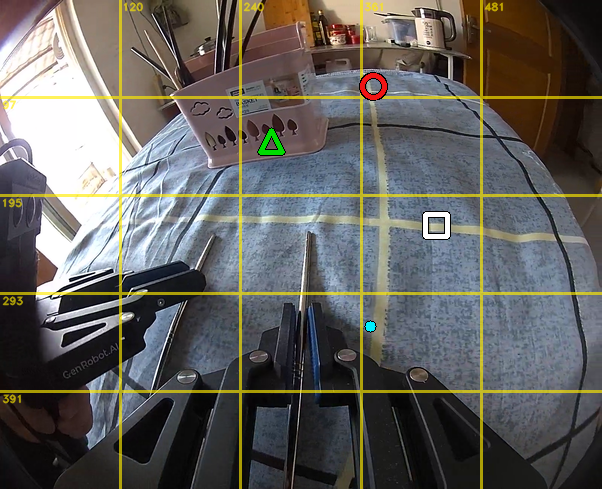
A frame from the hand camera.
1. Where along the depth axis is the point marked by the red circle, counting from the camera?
322 mm.
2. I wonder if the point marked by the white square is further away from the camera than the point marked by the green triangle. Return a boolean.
False
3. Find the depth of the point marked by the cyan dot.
113 mm.
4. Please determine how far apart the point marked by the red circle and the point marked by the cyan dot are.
408 mm.
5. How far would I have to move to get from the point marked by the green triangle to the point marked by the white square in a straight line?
180 mm.
